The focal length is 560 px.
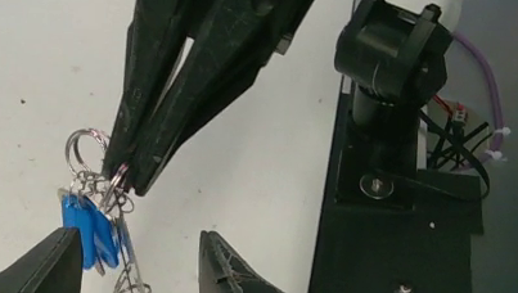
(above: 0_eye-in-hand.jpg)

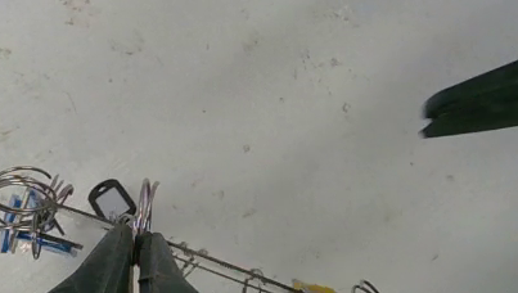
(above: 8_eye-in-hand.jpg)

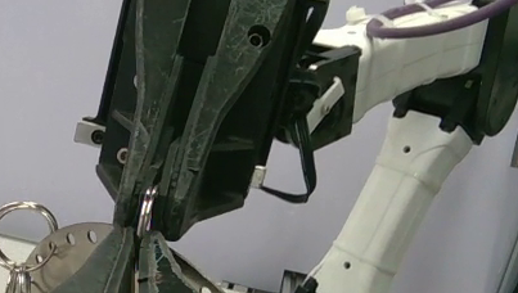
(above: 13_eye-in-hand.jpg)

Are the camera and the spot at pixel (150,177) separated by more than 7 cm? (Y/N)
Y.
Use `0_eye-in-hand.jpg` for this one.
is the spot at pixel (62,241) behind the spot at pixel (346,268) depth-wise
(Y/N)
N.
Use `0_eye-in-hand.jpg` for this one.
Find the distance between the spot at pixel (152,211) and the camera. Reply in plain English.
The spot at pixel (152,211) is at a depth of 53.8 cm.
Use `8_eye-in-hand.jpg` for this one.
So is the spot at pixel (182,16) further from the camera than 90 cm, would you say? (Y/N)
N.
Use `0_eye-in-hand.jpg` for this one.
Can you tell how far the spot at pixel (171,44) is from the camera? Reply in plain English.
From the lens, the spot at pixel (171,44) is about 18.9 cm away.
